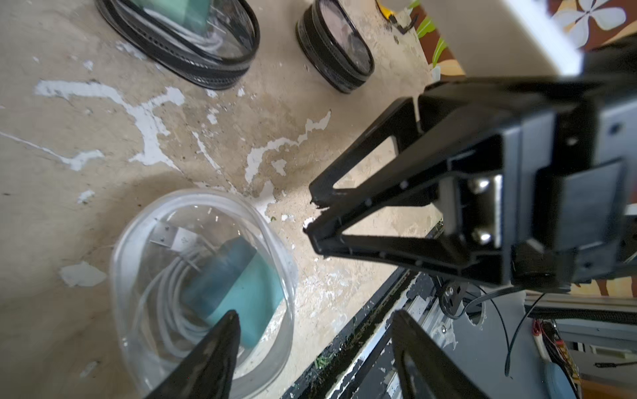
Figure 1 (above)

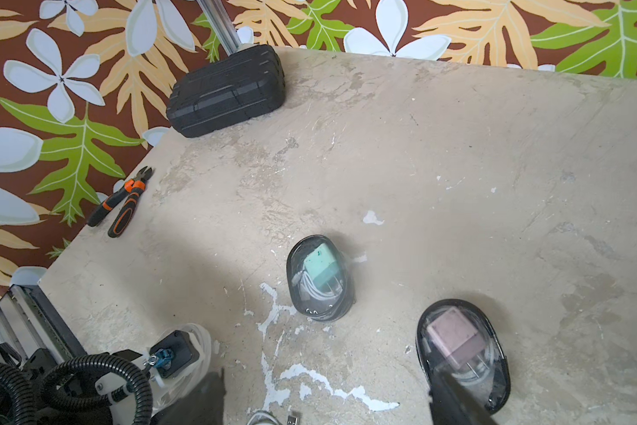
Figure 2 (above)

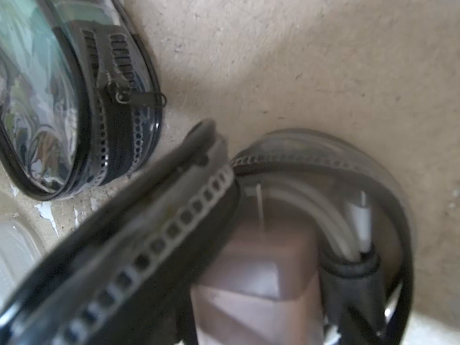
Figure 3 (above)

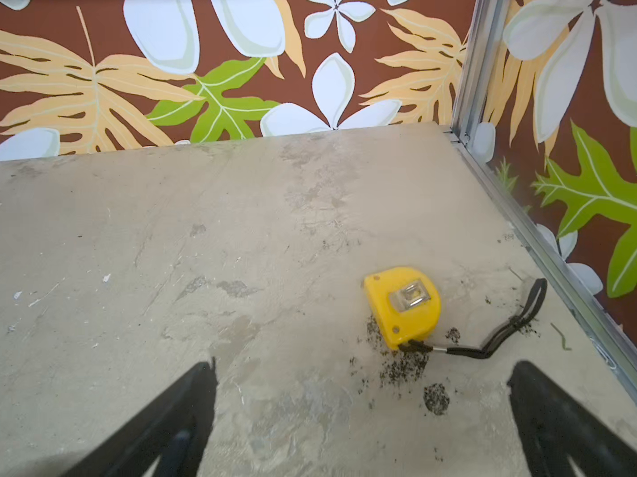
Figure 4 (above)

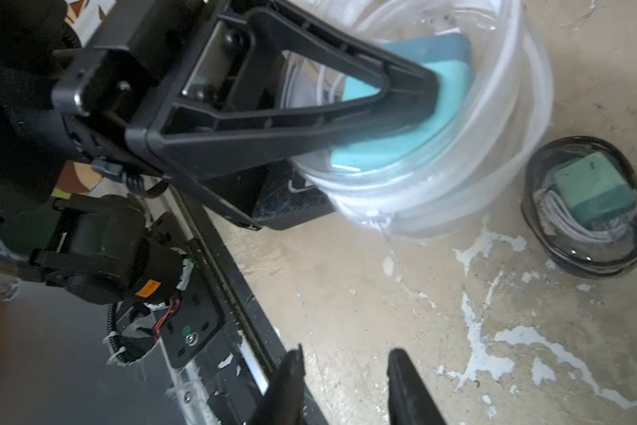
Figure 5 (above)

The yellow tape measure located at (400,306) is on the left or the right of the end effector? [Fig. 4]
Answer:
Right
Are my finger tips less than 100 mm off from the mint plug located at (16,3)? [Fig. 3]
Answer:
Nope
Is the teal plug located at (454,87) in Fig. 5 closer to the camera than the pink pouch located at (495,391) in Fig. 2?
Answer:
Yep
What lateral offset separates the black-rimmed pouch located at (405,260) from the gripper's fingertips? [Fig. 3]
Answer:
46 mm right
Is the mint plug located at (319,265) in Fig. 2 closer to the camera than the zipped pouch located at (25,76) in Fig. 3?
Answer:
Nope
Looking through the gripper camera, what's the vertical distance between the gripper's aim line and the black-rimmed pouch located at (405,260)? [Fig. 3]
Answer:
19 mm up
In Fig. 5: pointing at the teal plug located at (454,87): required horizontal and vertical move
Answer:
32 mm right, 67 mm up
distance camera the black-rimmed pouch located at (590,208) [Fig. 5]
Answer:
258 mm
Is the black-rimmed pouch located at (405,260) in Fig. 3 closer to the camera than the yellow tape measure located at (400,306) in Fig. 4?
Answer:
Yep
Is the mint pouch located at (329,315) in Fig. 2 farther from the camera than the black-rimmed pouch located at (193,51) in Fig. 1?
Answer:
Yep
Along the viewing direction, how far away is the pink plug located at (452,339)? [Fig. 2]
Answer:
291 mm
